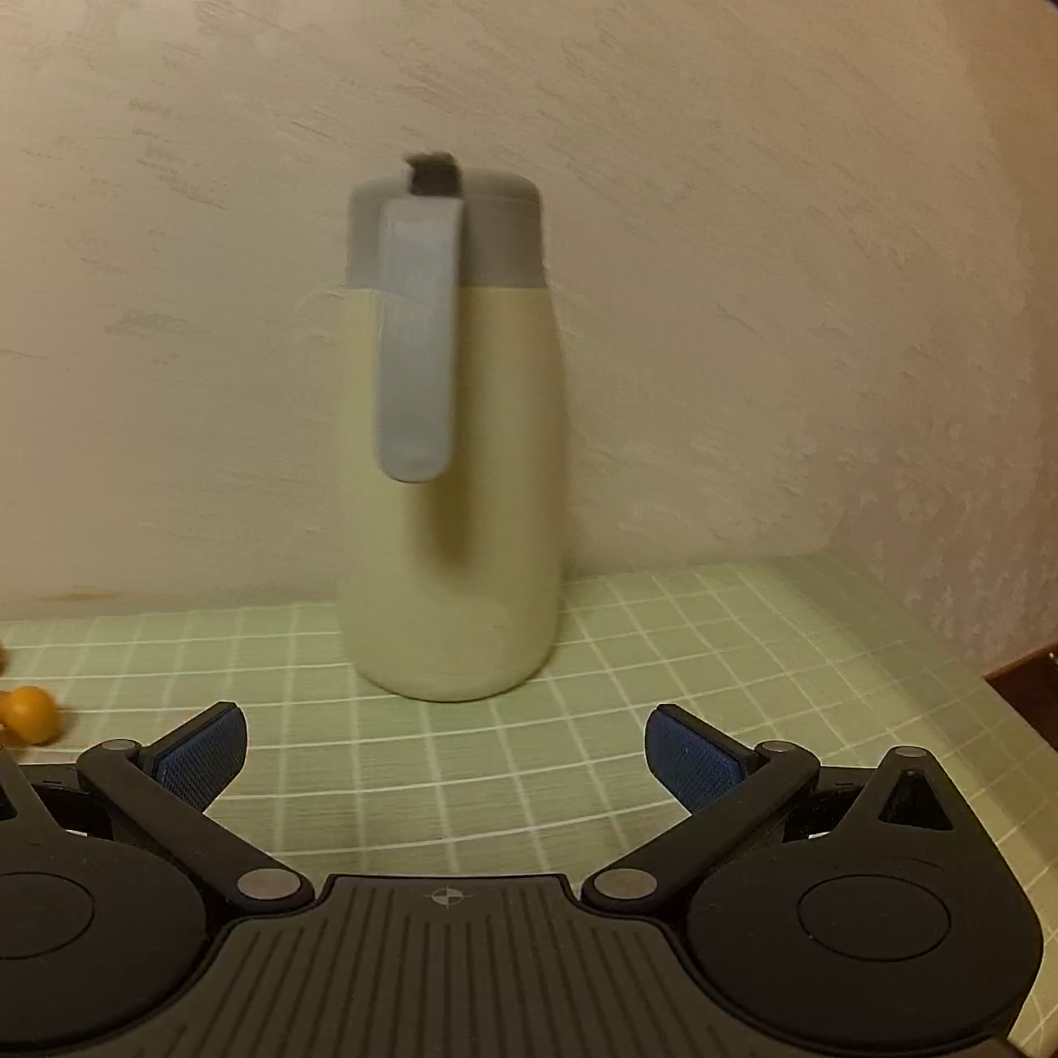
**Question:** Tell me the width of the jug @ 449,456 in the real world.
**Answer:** roughly 10.9 centimeters

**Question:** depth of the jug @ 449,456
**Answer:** roughly 21.9 centimeters

